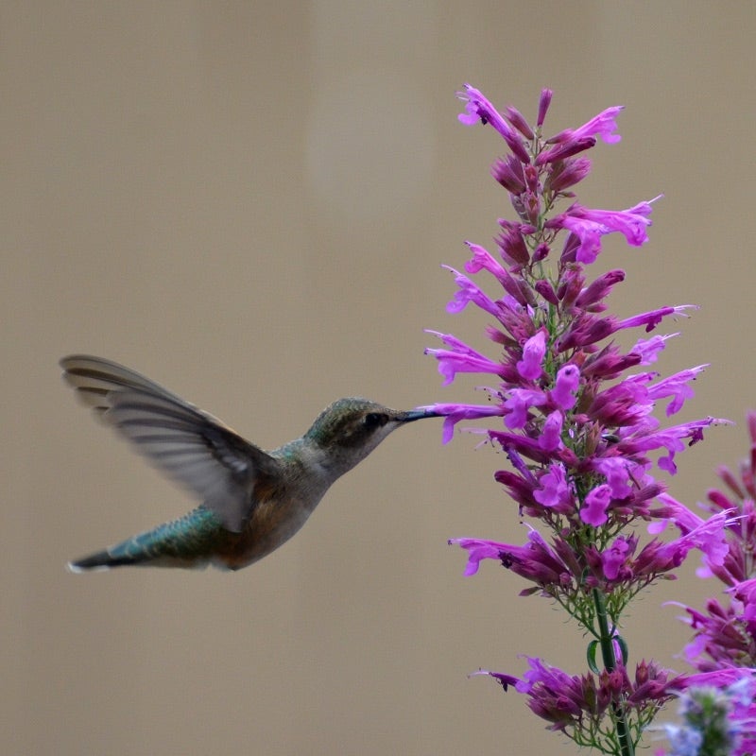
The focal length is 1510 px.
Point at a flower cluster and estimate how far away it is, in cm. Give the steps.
Location: (592, 697)
Endpoints: (474, 673), (667, 699)
Size in the image = √((667 − 474)² + (699 − 673)²) = 195 px
Real size ≈ 3.7 cm
Distance = focal length × real size / size in the image = 1510 × 3.7 / 195 = 28.7 cm
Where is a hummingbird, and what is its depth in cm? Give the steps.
Location: (222, 468)
Endpoints: (77, 394), (435, 414)
Size in the image = √((435 − 77)² + (414 − 394)²) = 359 px
Real size ≈ 8.2 cm
Distance = focal length × real size / size in the image = 1510 × 8.2 / 359 = 34.5 cm
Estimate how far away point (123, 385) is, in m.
0.311
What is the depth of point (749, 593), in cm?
28.7
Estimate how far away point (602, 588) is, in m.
0.286
